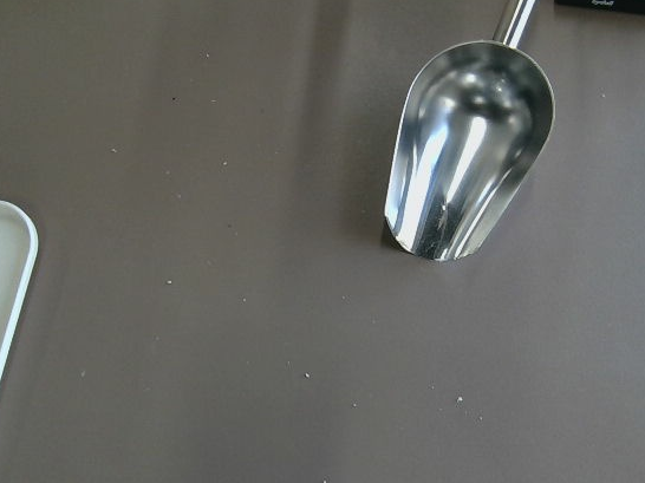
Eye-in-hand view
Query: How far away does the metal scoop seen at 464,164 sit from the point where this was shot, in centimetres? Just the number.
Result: 37.3
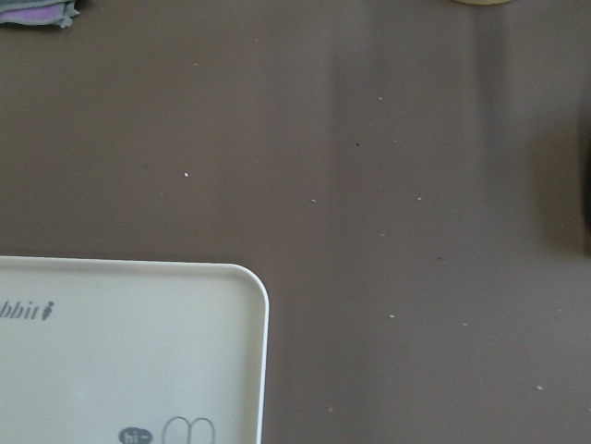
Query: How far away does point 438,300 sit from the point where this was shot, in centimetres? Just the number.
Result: 33.1
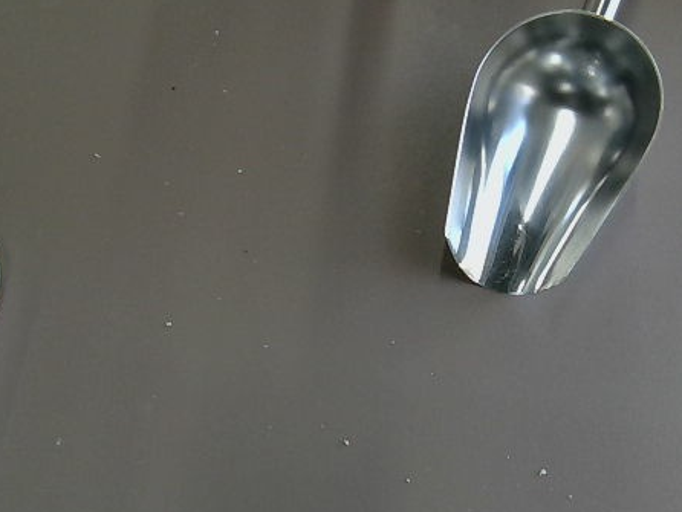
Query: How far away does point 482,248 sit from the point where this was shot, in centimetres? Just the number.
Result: 37.2
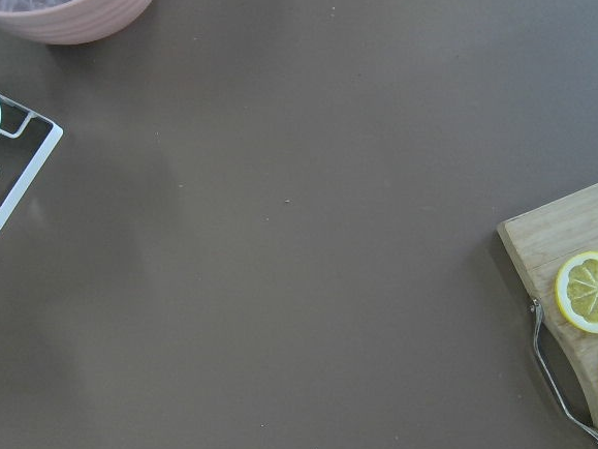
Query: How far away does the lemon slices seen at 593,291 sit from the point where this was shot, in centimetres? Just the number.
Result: 35.3
